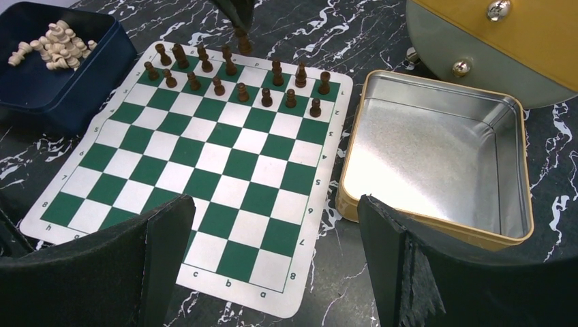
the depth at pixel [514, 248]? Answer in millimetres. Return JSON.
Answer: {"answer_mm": 316}
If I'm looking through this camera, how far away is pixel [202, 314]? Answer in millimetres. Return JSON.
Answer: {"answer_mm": 292}
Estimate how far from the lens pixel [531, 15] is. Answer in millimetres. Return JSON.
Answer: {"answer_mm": 286}
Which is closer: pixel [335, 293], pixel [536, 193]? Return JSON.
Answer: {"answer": "pixel [335, 293]"}
